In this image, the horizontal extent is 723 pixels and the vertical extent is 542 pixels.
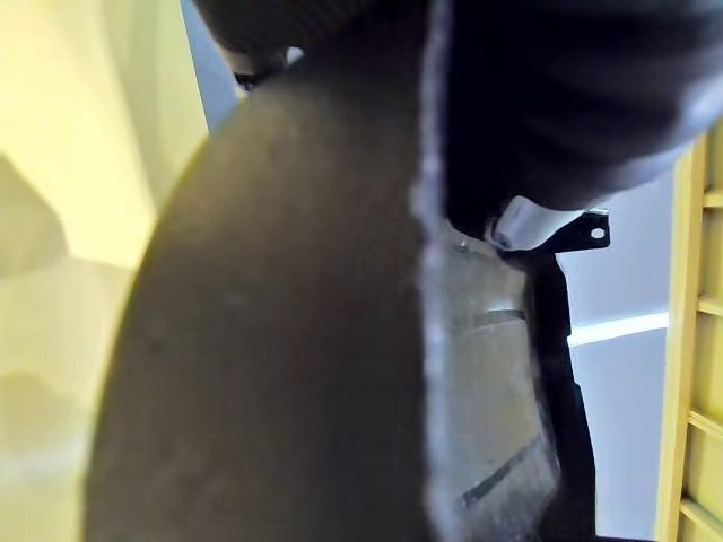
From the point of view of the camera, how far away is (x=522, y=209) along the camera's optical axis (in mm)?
77

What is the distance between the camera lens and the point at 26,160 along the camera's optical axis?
13.8 centimetres

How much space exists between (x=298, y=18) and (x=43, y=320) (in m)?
0.144

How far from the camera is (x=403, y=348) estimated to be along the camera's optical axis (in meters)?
0.043

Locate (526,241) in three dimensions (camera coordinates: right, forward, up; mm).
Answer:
(38, 86, 12)

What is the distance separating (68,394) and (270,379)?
0.487 ft

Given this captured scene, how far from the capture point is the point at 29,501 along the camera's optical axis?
118 millimetres

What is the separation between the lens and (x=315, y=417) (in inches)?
1.57

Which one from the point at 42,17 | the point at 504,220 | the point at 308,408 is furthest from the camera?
the point at 42,17

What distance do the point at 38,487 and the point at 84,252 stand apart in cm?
9.6

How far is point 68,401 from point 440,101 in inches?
6.79

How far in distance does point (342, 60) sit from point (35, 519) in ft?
0.560

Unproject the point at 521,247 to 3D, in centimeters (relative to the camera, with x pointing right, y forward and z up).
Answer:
(3.9, 9.0, 1.1)

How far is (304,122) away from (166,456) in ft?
0.171

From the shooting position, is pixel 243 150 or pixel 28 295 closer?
pixel 243 150

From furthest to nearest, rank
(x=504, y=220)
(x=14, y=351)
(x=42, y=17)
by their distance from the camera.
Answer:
(x=42, y=17) > (x=14, y=351) > (x=504, y=220)

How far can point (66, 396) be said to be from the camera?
0.459 ft

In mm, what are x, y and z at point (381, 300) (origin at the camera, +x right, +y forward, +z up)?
(1, 45, -1)

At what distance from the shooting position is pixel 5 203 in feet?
0.414

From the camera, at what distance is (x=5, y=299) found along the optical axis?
122 millimetres

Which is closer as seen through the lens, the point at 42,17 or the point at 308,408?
the point at 308,408

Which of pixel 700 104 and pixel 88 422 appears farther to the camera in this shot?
pixel 88 422

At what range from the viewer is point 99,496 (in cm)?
6.3
